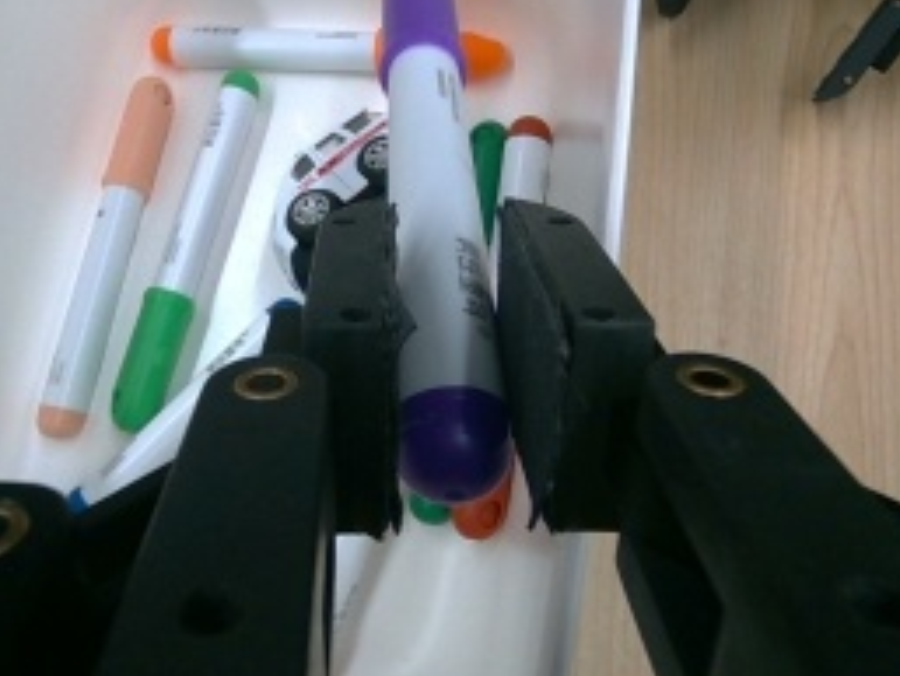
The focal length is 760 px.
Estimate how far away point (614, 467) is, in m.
0.086
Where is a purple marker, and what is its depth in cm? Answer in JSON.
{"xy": [457, 446], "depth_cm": 9.7}
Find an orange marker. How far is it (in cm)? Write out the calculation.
Position in the image: (148, 110)
Edge pixels: (54, 437), (157, 80)
Span in pixels = sqrt((157 - 54)^2 + (437 - 80)^2) = 372 px
Real span: about 13.1 cm
Depth = focal length * real span / span in pixels = 760 * 13.1 / 372 = 26.8 cm
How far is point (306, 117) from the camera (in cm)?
28.2
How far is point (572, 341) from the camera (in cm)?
8.2
